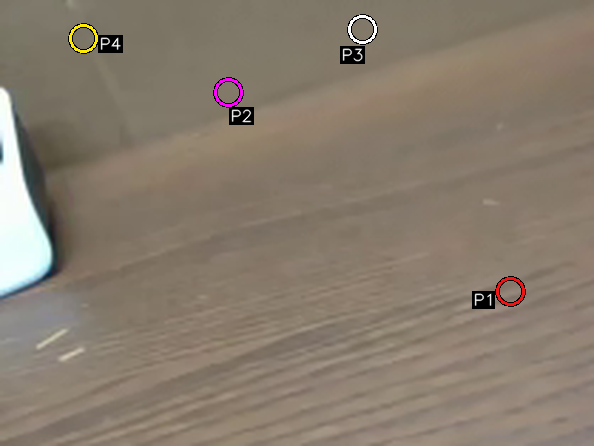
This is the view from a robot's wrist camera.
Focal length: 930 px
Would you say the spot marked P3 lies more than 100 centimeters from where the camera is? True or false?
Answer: False.
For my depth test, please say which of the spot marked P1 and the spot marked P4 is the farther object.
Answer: The spot marked P4.
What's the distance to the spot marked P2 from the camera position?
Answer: About 63.7 centimeters.
